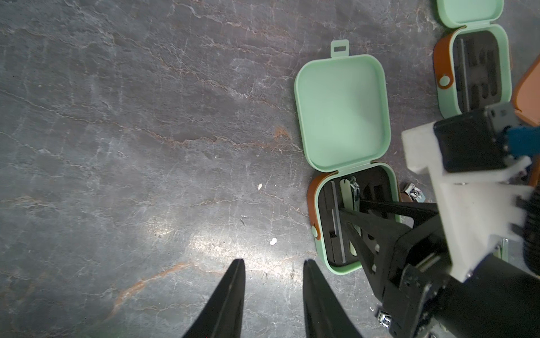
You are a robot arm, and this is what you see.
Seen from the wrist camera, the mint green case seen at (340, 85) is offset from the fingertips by 7.8 cm to the right.
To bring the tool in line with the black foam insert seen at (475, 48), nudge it right.
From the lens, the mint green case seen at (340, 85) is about 21.4 cm away.
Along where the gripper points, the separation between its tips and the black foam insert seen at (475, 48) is 22.5 cm.
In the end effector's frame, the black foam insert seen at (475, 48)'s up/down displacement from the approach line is 10.4 cm up.
